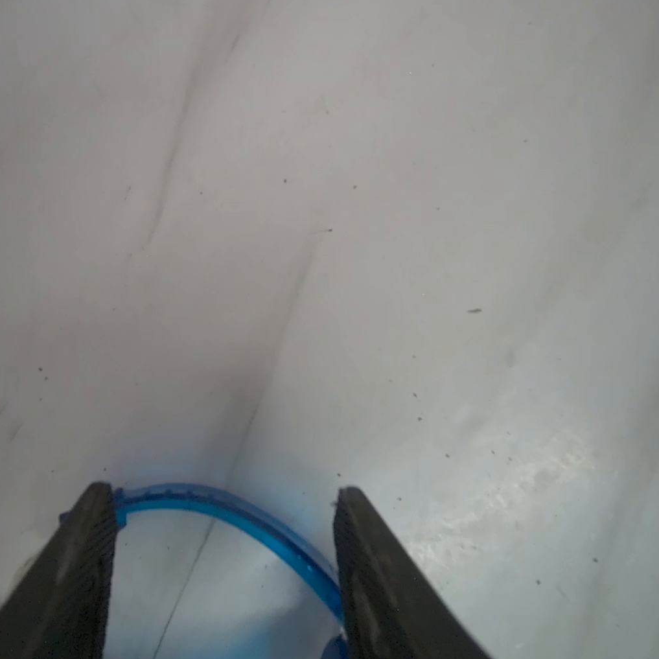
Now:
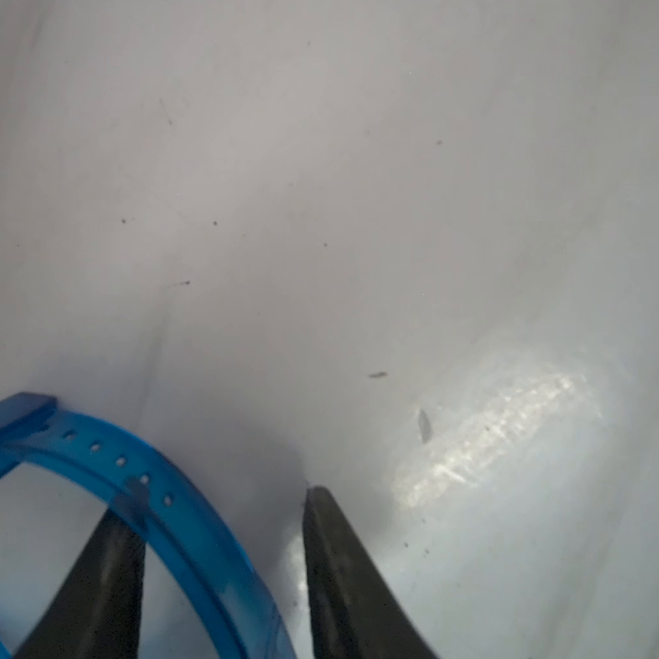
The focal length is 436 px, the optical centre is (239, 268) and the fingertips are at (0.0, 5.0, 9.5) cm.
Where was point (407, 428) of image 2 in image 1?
[495, 354]
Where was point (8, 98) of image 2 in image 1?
[207, 88]
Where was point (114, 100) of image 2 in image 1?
[286, 95]
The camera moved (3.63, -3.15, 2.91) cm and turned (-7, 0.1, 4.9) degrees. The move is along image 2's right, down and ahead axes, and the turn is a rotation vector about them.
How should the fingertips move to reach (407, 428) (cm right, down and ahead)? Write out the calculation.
Match in image 1: (495, 354)
Lens distortion: small
Without the rotation = (495, 354) rotated by (7, -0.1, -4.9) degrees = (495, 278)
Parallax in y = 278 - 428 = -150 px
Pixels from centre = 278 - 268 = 10 px
Depth = (focal length * move down - pixels from centre * move ahead) / parallax = (436 * (-3.15) - 10 * 2.91) / (-150) = (-1373.4 - 29.1) / (-150) = -1402.5 / (-150) = 9.3 cm
Right of the camera ≈ 3.6 cm
Down from the camera ≈ 3.2 cm
Offset = (right, down, depth) - fingertips = (3.6, 3.2, 9.3) - (0.0, 5.0, 9.5) = (3.6, -1.8, -0.2) cm
If I closed now, would that point be between the fingertips? maybe
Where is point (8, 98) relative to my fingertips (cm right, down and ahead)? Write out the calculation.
Match in image 1: (207, 88)
Lens distortion: small
Without the rotation = (207, 88) rotated by (7, -0.1, -4.9) degrees = (186, 26)
Parallax in x = 186 - 8 = 178 px
Pixels from centre = 186 - 239 = -53 px
Depth = (focal length * move right - pixels from centre * move ahead) / parallax = (436 * 3.63 - (-53) * 2.91) / 178 = (1582.68 - (-154.23)) / 178 = 1736.91 / 178 = 9.8 cm
Right of the camera ≈ -5.1 cm
Down from the camera ≈ -3.5 cm
Offset = (right, down, depth) - fingertips = (-5.1, -3.5, 9.8) - (0.0, 5.0, 9.5) = (-5.1, -8.5, 0.3) cm
If I closed now, would that point be between the fingertips? no
